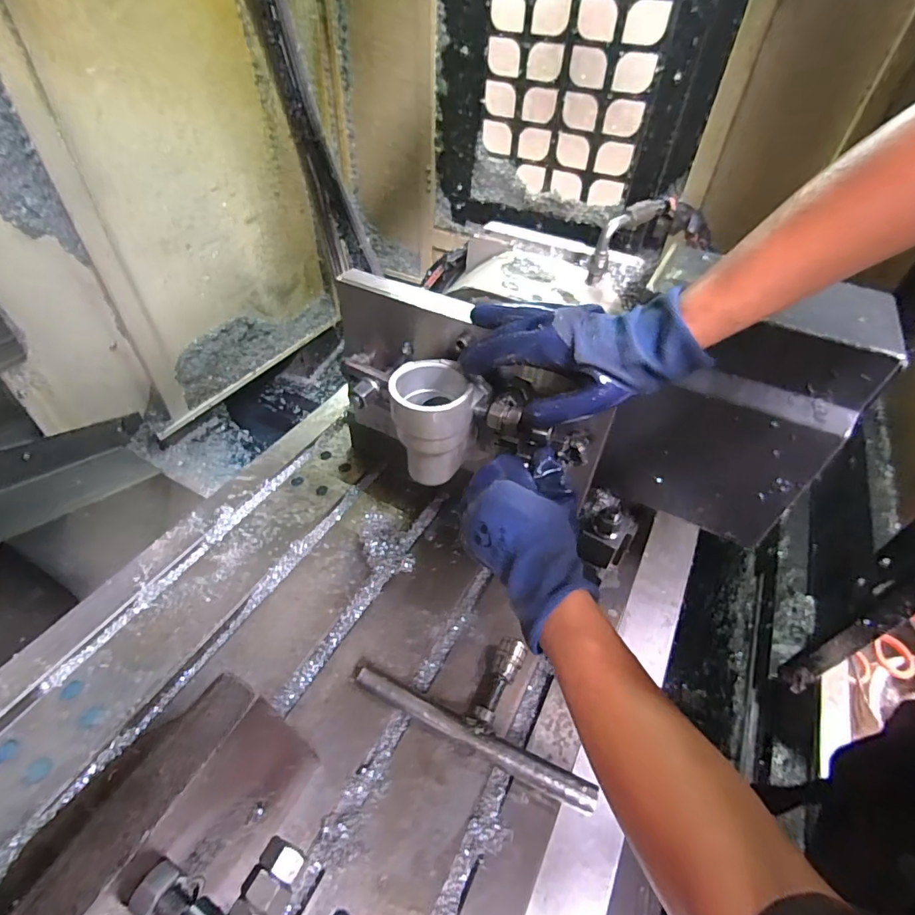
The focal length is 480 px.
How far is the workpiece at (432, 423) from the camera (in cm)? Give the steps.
Endpoints: (432, 359), (432, 487)
Physical span ~ 12.1 cm
Apparent span = 487 - 359 = 128 px
Depth = focal length * physical span / apparent span = 480 * 12.1 / 128 = 45.4 cm
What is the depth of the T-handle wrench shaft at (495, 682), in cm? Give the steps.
Endpoints: (515, 638), (473, 722)
Physical span ~ 9.6 cm
Apparent span = sqrt((515 - 473)**2 + (722 - 638)**2) = 94 px
Depth = focal length * physical span / apparent span = 480 * 9.6 / 94 = 49.0 cm
